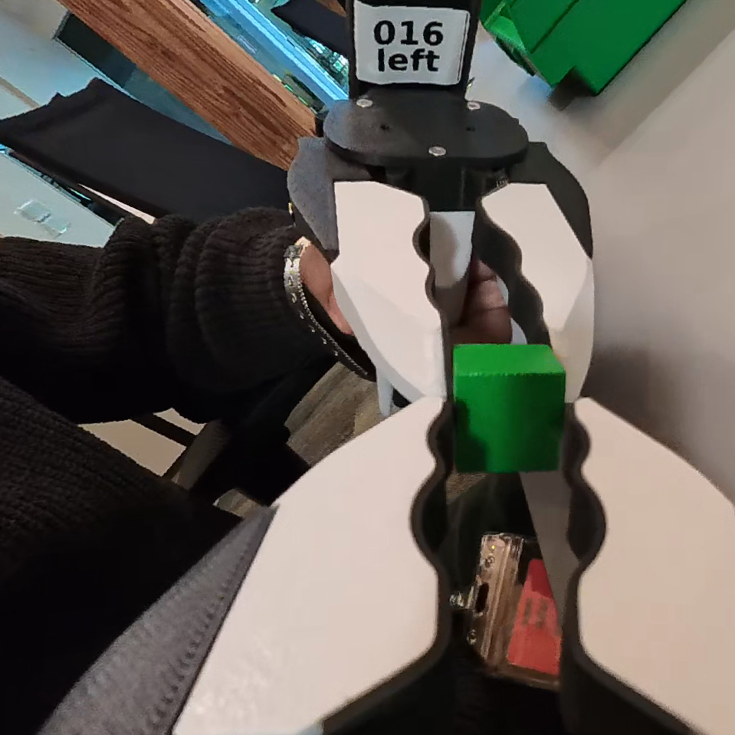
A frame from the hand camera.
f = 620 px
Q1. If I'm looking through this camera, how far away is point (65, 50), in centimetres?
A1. 603 cm

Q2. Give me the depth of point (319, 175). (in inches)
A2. 8 in

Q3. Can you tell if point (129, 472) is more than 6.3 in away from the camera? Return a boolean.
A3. true

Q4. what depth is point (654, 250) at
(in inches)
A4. 10 in

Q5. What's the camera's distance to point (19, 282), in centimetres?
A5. 43 cm

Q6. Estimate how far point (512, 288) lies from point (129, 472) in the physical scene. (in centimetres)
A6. 24 cm

